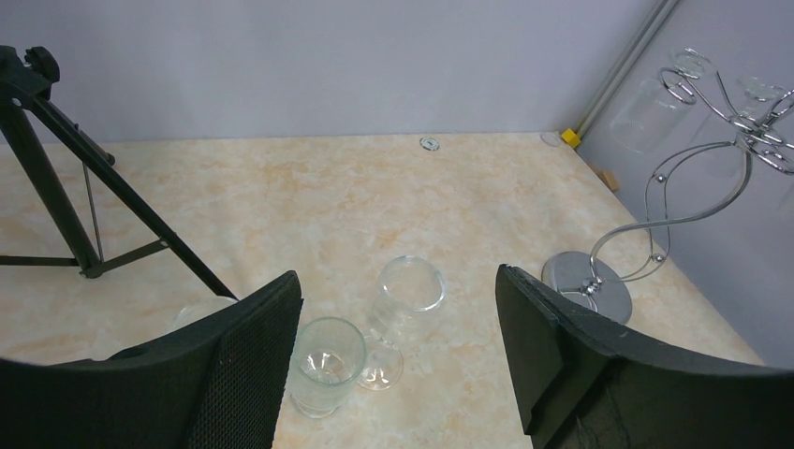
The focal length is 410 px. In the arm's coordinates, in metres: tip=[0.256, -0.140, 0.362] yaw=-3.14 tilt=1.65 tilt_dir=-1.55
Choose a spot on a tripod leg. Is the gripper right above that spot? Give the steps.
Tripod leg: pixel (48, 189)
Spot straight below the gripper: below the image
Gap right in the image ≈ -0.280 m
Gap up in the image ≈ 0.179 m
Image right, in the arm's axes = (cos(yaw), sin(yaw)) = (cos(-3.14), sin(-3.14)) = (-1.000, -0.002)
Image up, in the arm's axes = (-sin(yaw), cos(yaw)) = (0.002, -1.000)
Move = gap right × image right + gap up × image up = -0.280 × (-1.000, -0.002) + 0.179 × (0.002, -1.000) = (0.280, -0.178) m
New position = tip + move = (0.256, -0.140) + (0.280, -0.178) = (0.536, -0.318) m
Length of the move = √(0.280² + (-0.178)²) = 0.332 m
Lined up (within 0.02 m)? 0.332 ≥ 0.02, so no
